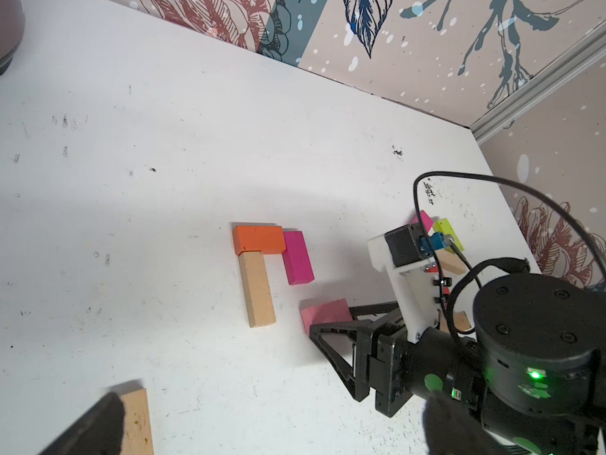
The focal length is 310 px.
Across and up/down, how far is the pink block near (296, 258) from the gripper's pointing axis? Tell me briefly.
The gripper should go 29 millimetres right and 104 millimetres down.
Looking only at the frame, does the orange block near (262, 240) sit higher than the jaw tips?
Yes.
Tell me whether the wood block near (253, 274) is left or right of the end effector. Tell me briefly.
It's left for the wood block near (253, 274).
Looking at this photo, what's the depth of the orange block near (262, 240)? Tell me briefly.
Roughly 355 millimetres from the viewpoint.
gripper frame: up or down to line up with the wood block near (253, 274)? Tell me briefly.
Shift down.
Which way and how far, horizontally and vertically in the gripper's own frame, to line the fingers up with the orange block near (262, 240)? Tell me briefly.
Move the gripper 10 millimetres left and 81 millimetres down.
